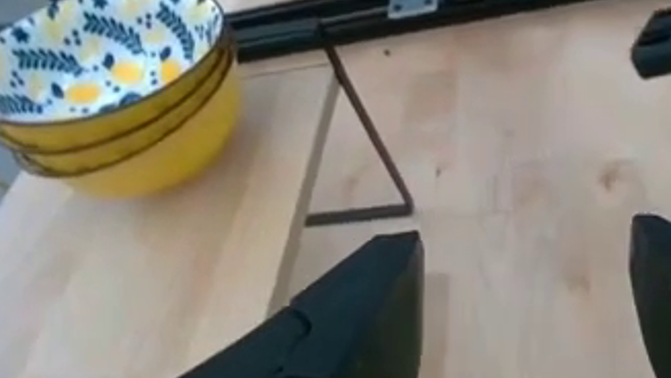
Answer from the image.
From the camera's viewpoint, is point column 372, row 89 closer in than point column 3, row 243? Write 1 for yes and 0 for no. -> 0
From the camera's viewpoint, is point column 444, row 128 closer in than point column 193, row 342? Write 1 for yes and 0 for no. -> 0
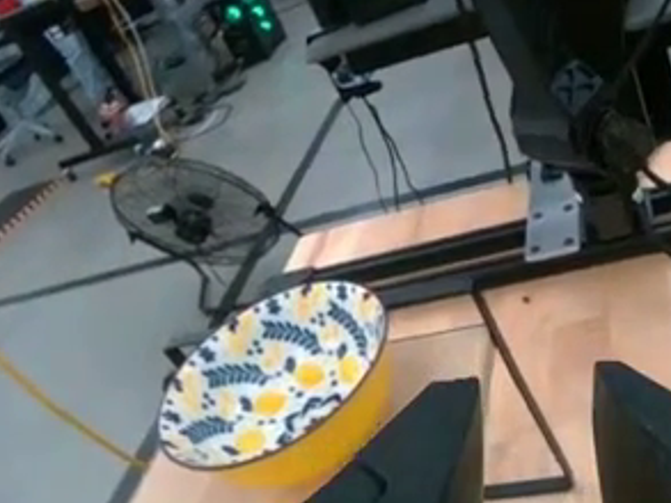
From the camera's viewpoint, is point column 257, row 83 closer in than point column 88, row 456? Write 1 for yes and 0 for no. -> 0
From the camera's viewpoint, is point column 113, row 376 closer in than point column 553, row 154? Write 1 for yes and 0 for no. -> 0
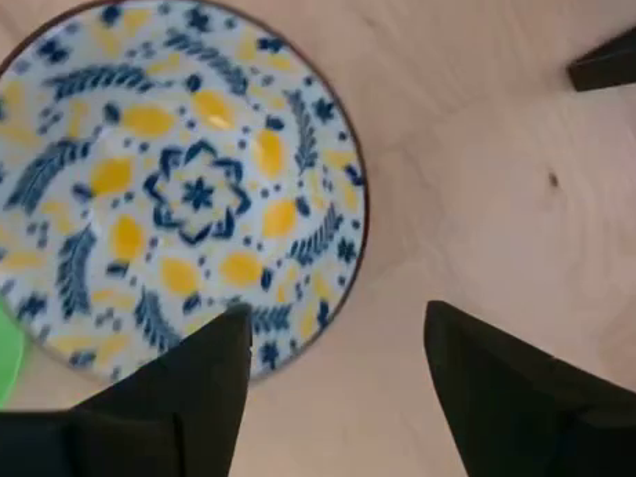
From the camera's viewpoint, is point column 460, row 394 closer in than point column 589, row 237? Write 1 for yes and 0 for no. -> 1
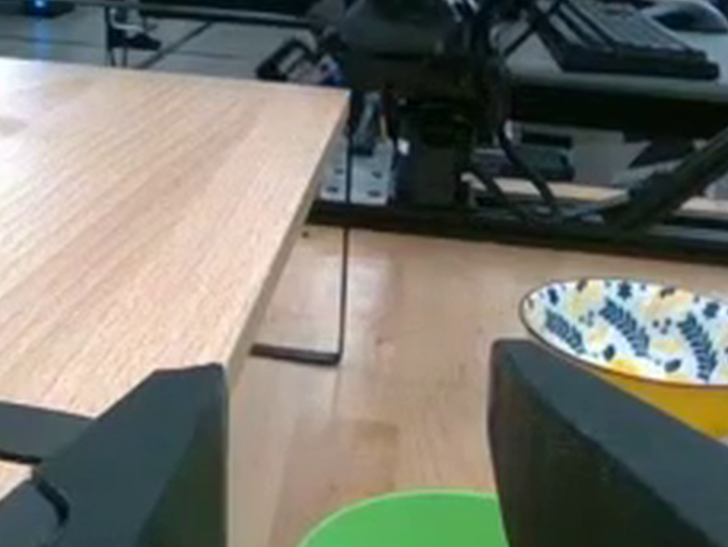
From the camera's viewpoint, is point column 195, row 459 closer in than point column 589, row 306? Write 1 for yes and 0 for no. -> 1
